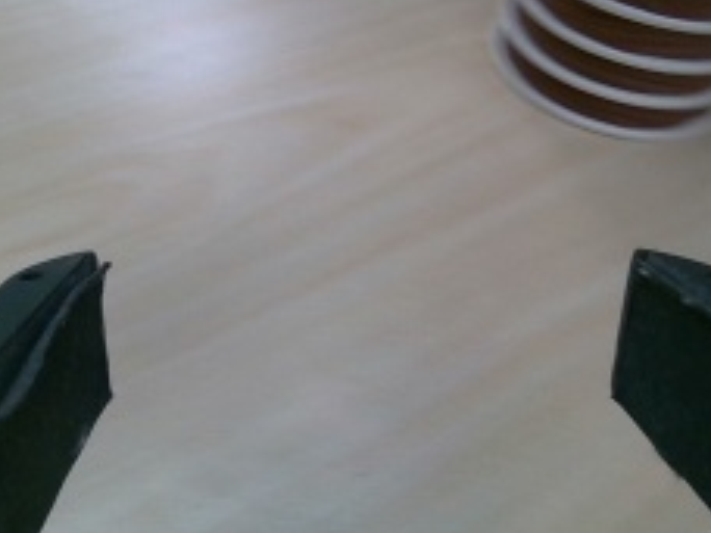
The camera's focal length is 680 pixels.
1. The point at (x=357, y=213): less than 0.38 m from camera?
yes
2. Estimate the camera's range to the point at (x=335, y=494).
about 0.16 m
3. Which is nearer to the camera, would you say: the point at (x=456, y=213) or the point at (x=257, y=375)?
the point at (x=257, y=375)
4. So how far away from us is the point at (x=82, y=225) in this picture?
about 0.20 m
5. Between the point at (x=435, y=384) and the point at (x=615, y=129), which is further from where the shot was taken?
the point at (x=615, y=129)
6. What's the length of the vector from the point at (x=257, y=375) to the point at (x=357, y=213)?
about 0.06 m
